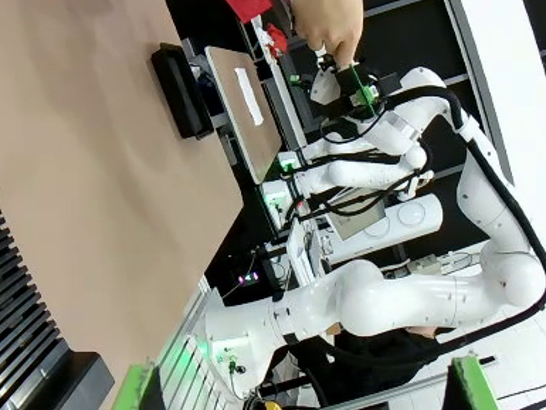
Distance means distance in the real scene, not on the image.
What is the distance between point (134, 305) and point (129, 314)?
0.016 m

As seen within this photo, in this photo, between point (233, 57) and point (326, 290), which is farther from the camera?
point (233, 57)

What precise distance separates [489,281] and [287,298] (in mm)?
423

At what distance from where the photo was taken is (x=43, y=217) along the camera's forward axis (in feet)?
1.425

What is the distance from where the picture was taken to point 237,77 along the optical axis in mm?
2350

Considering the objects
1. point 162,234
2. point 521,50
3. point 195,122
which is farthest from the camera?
point 521,50

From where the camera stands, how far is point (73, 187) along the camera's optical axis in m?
0.505

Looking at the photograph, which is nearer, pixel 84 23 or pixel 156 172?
pixel 84 23

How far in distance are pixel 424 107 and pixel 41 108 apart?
0.720 m

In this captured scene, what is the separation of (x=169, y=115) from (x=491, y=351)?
3.744m

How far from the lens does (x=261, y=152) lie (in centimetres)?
235.0

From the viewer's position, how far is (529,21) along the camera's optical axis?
4280 millimetres

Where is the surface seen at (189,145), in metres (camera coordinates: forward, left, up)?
(0.939, 0.155, 0.110)

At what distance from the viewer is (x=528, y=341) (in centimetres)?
365.6

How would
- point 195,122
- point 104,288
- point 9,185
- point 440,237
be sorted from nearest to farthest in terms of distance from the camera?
point 9,185 < point 104,288 < point 195,122 < point 440,237

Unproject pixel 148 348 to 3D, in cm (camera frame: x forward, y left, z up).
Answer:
(53.7, 13.8, -15.5)

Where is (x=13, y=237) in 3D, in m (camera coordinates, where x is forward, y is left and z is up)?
(0.386, 0.214, -0.025)

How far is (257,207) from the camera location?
2041mm

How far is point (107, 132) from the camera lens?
62.1cm

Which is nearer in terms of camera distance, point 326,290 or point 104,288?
point 104,288

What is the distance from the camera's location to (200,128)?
0.972 metres

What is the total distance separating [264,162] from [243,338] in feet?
4.492

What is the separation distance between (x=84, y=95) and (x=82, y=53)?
70mm
